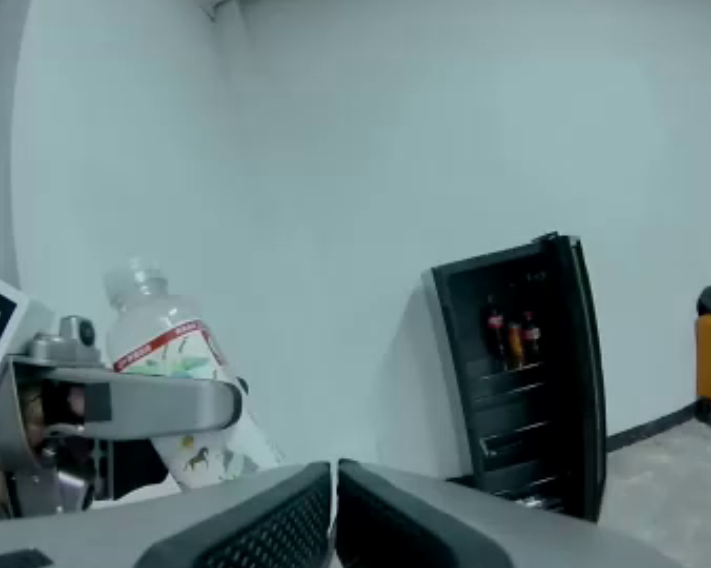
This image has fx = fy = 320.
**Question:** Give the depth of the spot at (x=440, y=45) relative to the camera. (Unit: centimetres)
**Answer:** 126.9

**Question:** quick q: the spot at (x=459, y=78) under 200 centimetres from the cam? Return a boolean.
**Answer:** True

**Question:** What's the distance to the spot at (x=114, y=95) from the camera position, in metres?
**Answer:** 0.710

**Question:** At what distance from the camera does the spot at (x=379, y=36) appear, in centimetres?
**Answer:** 129.3

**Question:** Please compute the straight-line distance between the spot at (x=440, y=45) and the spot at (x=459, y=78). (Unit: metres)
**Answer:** 0.201

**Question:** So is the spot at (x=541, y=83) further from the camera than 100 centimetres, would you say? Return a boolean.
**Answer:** True

